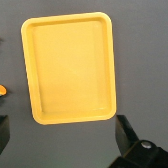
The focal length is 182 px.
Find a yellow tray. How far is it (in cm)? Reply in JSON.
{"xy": [67, 68], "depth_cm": 57.6}
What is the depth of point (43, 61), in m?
0.573
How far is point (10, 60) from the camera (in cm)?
57.9
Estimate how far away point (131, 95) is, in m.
0.589
